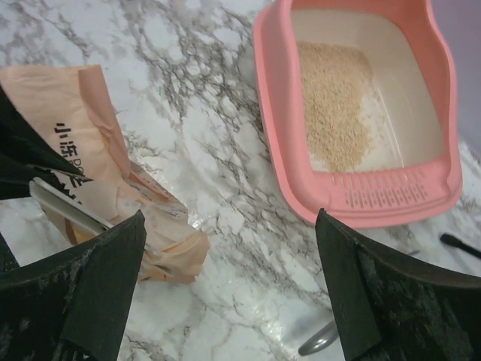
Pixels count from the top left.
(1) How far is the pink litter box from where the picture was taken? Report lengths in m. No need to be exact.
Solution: 0.40
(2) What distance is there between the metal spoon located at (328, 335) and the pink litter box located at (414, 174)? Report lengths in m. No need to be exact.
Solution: 0.24
